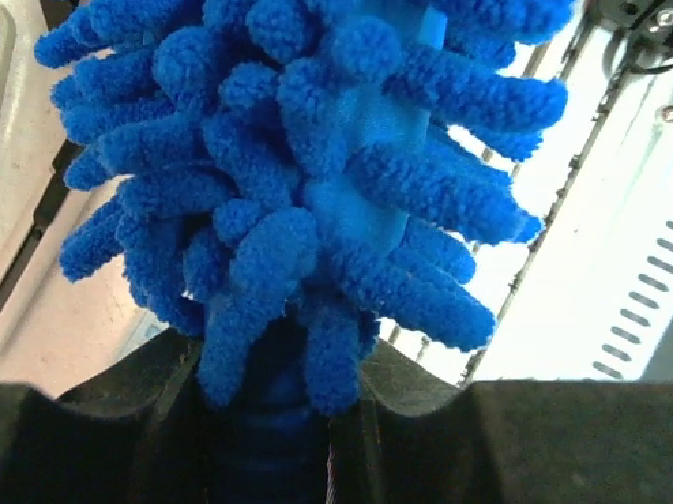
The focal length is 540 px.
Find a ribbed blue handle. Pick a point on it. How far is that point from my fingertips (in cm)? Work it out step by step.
Where the fingertips would meet: pixel (267, 293), depth ≈ 14.9 cm
Ribbed blue handle: pixel (269, 440), depth ≈ 9.2 cm
Ahead = object depth - fingertip depth = 9.2 - 14.9 = -5.7 cm
Right of the fingertips ≈ 0.1 cm
Down from the fingertips ≈ 1.8 cm
Straight-line distance = √(ahead² + right² + down²) = √((-5.7)² + 0.1² + 1.8²) = 6.0 cm
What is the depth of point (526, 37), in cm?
6.8
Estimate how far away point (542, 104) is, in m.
0.067
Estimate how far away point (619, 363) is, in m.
0.296
